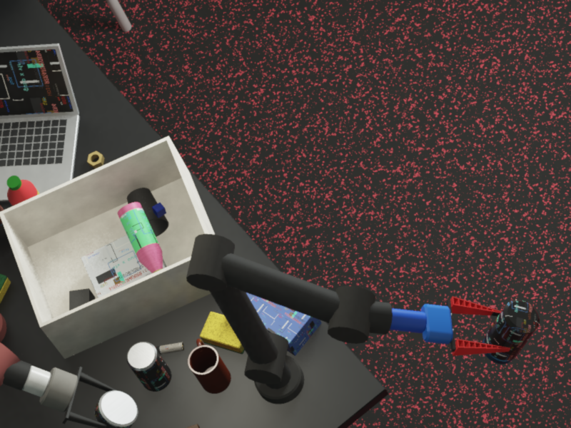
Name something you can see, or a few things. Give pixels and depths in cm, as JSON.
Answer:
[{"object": "bottle", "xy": [141, 236], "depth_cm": 528.1}, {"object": "battery", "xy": [170, 348], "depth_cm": 527.3}]

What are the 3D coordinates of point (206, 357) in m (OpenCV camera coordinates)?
(-0.165, 0.299, 5.202)

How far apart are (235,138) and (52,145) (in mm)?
1080

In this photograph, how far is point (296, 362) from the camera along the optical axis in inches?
203.68

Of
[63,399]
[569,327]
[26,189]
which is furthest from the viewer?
[569,327]

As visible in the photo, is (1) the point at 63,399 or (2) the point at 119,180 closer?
(1) the point at 63,399

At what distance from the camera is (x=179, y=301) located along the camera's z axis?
530.9 cm

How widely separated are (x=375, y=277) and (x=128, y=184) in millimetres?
1077

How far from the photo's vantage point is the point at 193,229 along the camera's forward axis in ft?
17.73

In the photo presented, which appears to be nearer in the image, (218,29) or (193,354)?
(193,354)

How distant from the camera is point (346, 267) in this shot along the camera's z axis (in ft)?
20.77

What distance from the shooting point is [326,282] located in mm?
6326

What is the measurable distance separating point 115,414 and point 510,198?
1.59 m

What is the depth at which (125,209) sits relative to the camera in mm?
5306

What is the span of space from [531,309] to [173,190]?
107.7cm

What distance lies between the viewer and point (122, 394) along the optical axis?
16.820ft

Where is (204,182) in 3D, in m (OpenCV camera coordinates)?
(-0.213, -0.083, 6.538)

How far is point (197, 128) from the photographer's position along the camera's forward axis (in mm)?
6617
